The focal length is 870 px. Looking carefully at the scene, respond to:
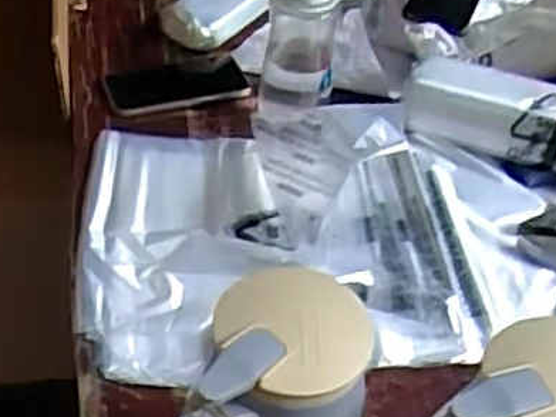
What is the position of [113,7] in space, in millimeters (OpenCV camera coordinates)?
(-222, -266, 1174)

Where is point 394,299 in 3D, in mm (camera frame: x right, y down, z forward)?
(106, 85, 806)

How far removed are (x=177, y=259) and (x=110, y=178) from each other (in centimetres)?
13.8

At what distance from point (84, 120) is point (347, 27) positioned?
321 mm

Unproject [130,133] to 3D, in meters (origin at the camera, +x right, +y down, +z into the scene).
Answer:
(-0.165, -0.083, 0.963)

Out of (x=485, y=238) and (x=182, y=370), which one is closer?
(x=182, y=370)

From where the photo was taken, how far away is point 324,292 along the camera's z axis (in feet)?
1.587

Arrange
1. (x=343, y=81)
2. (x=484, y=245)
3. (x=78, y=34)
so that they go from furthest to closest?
(x=78, y=34) > (x=343, y=81) > (x=484, y=245)

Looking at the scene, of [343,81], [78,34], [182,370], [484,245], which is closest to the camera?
[182,370]

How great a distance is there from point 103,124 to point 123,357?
1.139ft

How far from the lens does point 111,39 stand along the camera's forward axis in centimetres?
110.1

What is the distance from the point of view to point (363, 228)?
2.896ft

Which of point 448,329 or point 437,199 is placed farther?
point 437,199

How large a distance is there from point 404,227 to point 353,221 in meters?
0.051

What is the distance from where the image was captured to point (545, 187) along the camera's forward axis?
93.4cm

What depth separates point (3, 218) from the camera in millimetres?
1083

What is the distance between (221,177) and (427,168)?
21.8 cm

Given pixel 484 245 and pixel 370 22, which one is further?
pixel 370 22

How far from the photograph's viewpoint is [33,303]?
3.568 feet

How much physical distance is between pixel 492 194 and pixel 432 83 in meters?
0.132

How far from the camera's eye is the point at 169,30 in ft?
3.563

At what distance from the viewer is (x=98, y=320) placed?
0.752 metres

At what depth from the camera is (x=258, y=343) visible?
0.453 m
